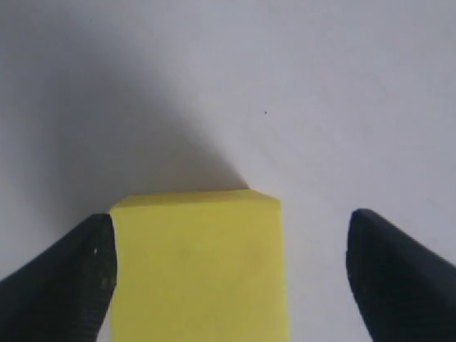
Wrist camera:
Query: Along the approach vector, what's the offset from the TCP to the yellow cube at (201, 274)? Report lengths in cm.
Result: about 1.1 cm
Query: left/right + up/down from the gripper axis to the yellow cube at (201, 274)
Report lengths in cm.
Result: left: 1.0 cm, down: 2.1 cm
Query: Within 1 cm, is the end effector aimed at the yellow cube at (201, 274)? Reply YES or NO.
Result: NO
